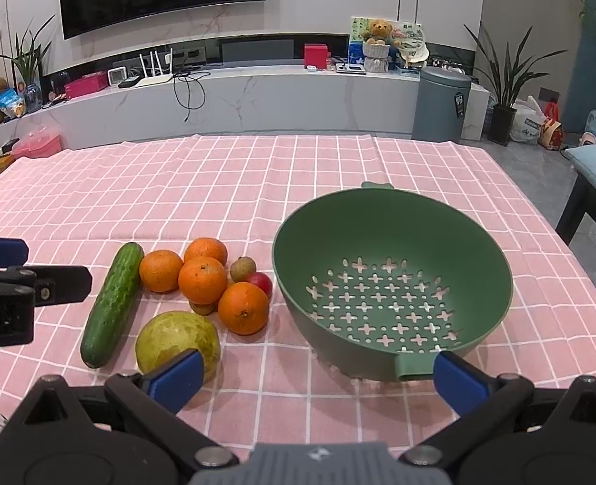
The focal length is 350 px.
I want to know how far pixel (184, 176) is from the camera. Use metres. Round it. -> approx. 0.56 m
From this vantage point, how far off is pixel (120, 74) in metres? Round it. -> approx. 1.78 m
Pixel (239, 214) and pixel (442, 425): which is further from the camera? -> pixel (239, 214)
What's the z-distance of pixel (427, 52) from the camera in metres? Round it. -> approx. 1.67 m
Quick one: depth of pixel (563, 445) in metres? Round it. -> approx. 0.05 m
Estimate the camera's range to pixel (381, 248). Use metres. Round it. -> approx. 0.38 m
